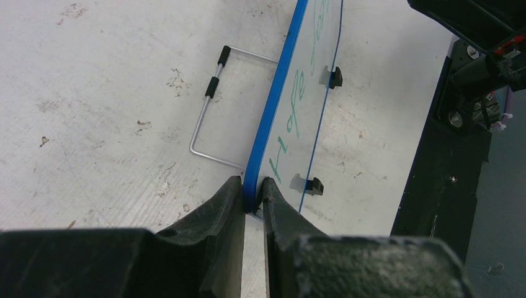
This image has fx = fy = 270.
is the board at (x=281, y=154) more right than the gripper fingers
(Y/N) Y
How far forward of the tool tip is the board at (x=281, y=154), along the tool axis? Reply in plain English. Close to 2.2 centimeters.
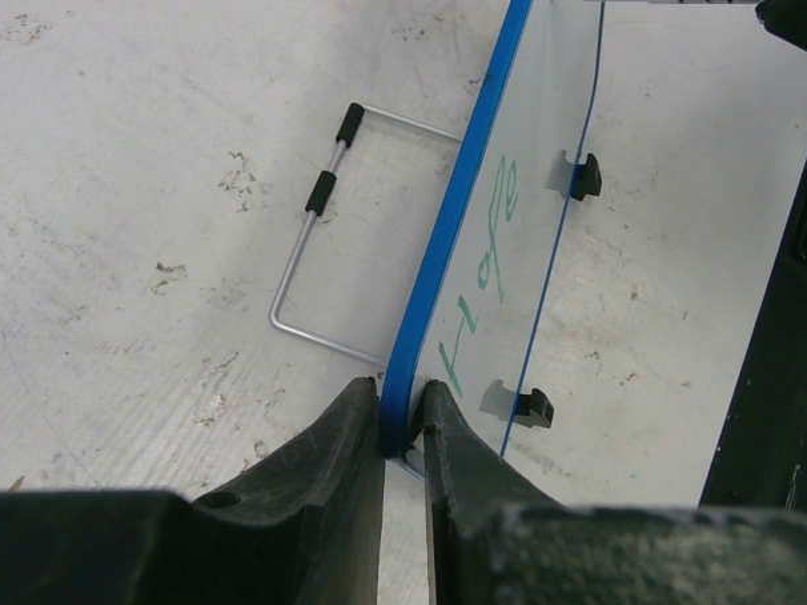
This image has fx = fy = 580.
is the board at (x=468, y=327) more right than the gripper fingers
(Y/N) Y
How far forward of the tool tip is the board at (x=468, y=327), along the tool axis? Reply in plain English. Close to 2.3 centimeters.
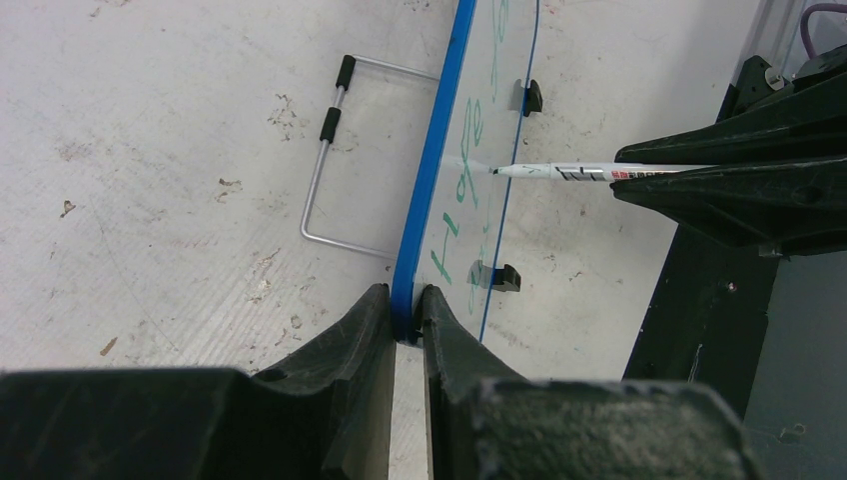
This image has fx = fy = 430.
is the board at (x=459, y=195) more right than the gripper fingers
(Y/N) Y
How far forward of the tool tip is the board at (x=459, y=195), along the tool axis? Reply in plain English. Close to 3.6 centimeters.
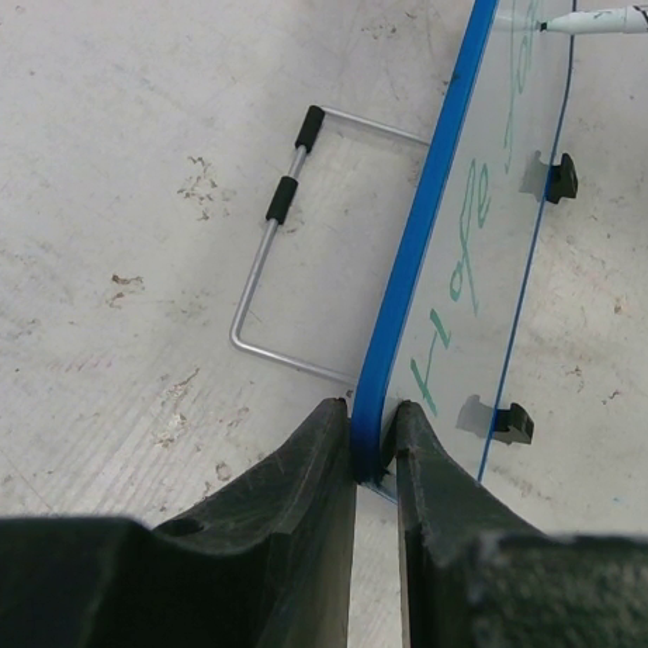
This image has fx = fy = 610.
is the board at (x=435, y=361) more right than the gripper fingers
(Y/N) Y
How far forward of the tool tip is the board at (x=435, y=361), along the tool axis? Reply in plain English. Close to 1.8 centimeters.
